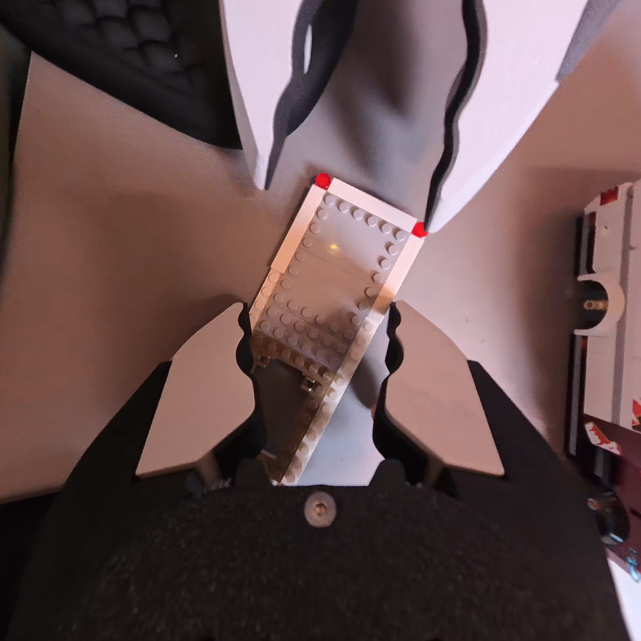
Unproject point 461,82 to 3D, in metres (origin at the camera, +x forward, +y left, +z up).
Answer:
(0.090, -0.047, 0.080)

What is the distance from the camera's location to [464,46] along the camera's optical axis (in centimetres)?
14.4

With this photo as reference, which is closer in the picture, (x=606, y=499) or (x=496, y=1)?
(x=496, y=1)

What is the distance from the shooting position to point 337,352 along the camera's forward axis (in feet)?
0.462

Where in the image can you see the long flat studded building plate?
[341, 277]

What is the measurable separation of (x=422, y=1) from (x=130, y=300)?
223mm

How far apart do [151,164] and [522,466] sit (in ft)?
0.646

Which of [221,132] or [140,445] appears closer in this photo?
[140,445]

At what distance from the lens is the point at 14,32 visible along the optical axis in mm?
133

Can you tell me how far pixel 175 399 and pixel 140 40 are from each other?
0.537 feet

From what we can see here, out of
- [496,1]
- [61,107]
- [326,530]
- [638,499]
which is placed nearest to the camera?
[326,530]

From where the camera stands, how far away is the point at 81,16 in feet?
0.402

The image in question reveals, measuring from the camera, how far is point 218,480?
0.218 feet

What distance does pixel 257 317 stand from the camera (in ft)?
0.476

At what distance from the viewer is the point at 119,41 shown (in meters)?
0.123

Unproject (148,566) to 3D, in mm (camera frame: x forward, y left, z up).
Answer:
(43, 27, -39)

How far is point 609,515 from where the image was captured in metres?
0.132

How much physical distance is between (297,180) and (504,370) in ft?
0.506
